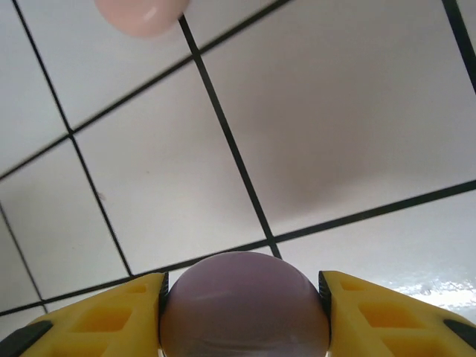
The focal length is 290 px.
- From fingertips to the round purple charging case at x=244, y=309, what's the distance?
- 14 millimeters
